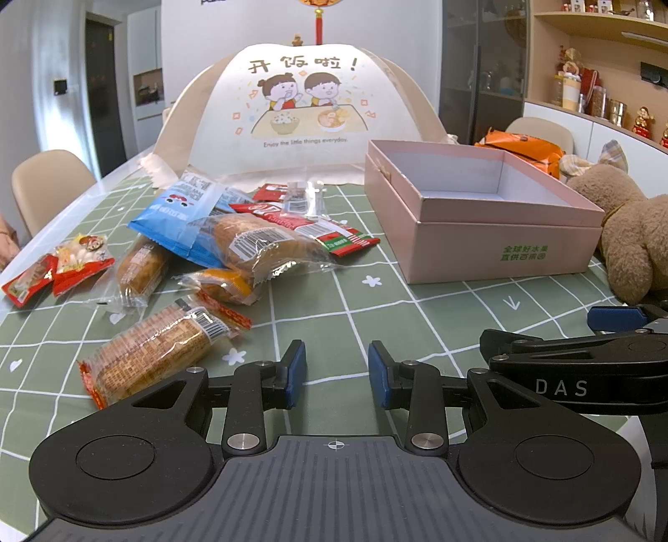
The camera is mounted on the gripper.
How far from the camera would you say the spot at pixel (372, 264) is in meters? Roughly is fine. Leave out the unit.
0.25
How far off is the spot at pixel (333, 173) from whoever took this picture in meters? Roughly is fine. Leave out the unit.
0.41
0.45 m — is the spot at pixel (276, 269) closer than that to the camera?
Yes
